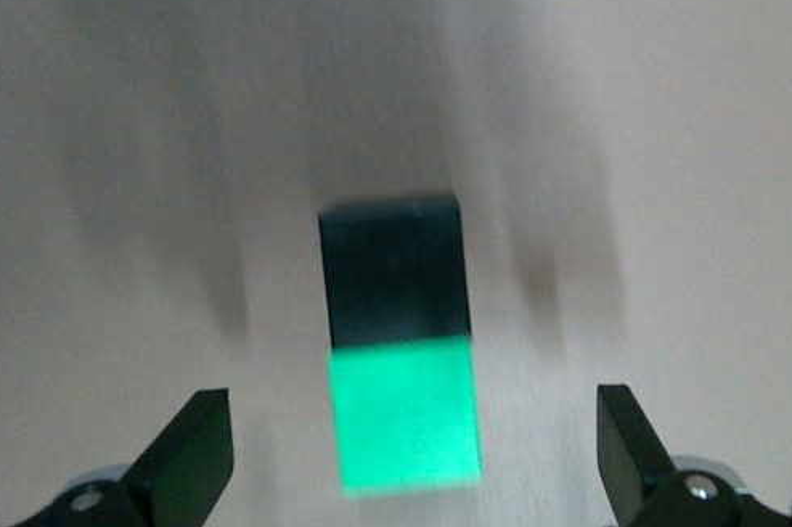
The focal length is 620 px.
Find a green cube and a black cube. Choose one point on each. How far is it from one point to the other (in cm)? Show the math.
Green cube: at (405, 415), depth ≈ 14.0 cm
Black cube: at (396, 267), depth ≈ 14.0 cm
Gap across the image ≈ 3.3 cm
Depth gap = 14.0 - 14.0 = 0.0 cm
Distance = √(gap across the image² + depth gap²) = √(3.3² + 0.0²) = 3.3 cm
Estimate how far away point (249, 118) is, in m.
0.181
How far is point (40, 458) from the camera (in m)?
0.179
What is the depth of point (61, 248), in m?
0.179
